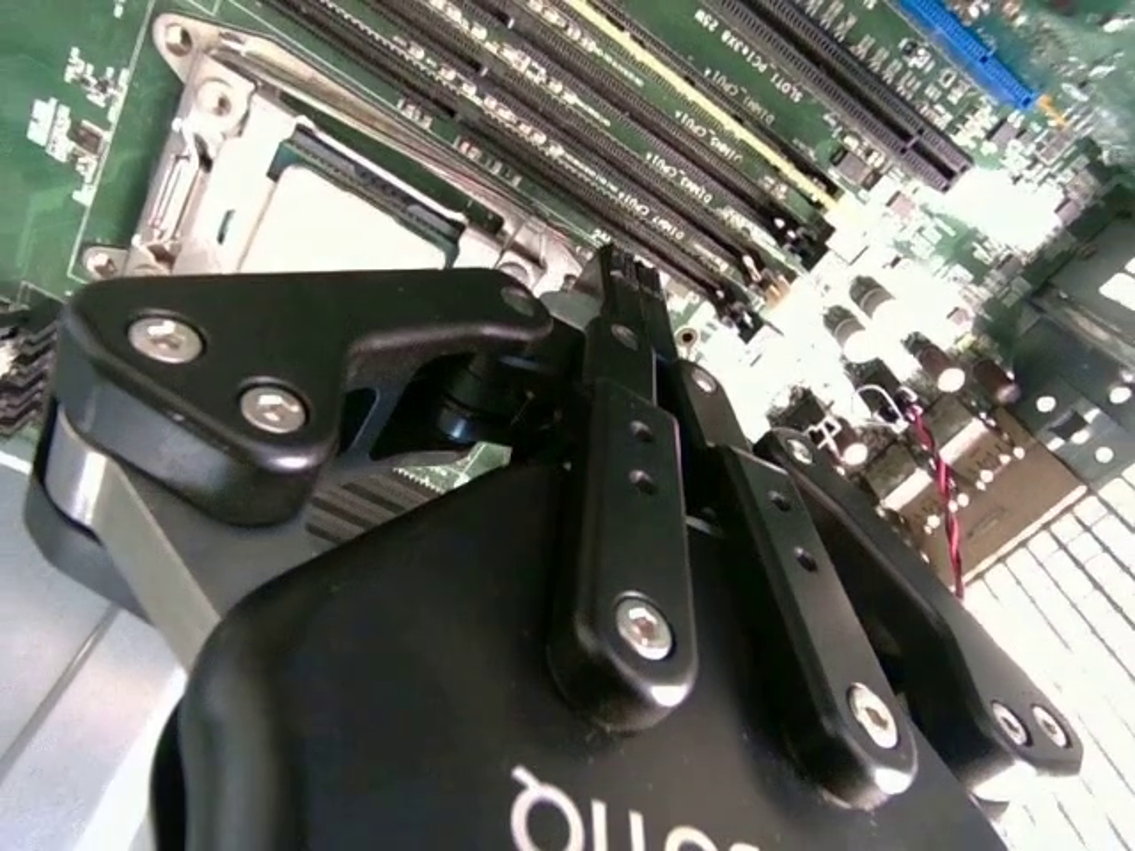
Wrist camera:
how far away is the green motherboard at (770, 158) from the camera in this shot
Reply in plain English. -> About 6.1 inches.
